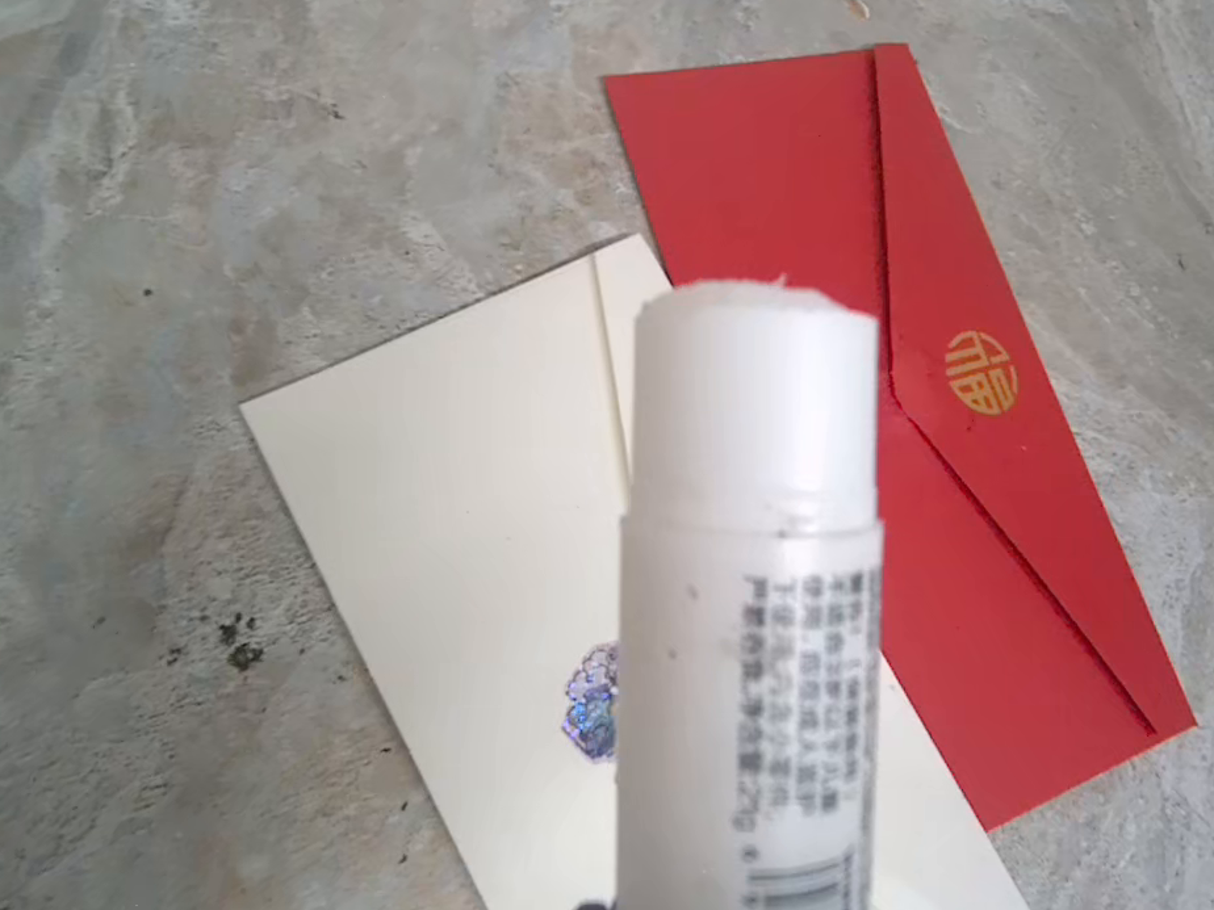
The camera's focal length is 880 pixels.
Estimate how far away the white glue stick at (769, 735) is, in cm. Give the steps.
True size ≈ 2.3 cm
Edge pixels: (617, 733), (876, 738)
Apparent size = √((876 - 617)² + (738 - 733)²) = 259 px
Depth = focal length · true size / apparent size = 880 · 2.3 / 259 = 7.8 cm
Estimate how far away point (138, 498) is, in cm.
19.5
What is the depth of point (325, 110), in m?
0.235
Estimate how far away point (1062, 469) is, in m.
0.267
